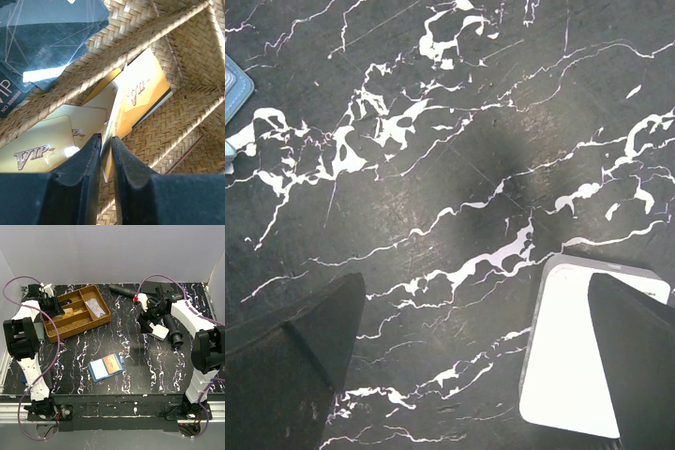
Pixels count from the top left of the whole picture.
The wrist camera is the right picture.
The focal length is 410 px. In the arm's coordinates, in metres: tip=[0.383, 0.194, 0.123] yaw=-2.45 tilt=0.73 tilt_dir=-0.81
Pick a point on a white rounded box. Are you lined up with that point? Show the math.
White rounded box: pixel (570, 365)
Where the gripper would land, going straight down: (485, 235)
Gap right in the picture ≈ 0.050 m
Gap up in the picture ≈ -0.074 m
Picture right, in the arm's axes = (cos(yaw), sin(yaw)) = (cos(-2.45), sin(-2.45)) = (-0.770, -0.638)
Picture up, in the arm's axes = (-sin(yaw), cos(yaw)) = (0.638, -0.770)
Move = gap right × picture right + gap up × picture up = 0.050 × (-0.770, -0.638) + (-0.074) × (0.638, -0.770) = (-0.086, 0.025) m
Goal = tip + move = (0.383, 0.194) + (-0.086, 0.025) = (0.297, 0.219) m
Distance to move = √((-0.086)² + 0.025²) = 0.090 m
Lined up (within 0.02 m)? 0.090 ≥ 0.02, so no
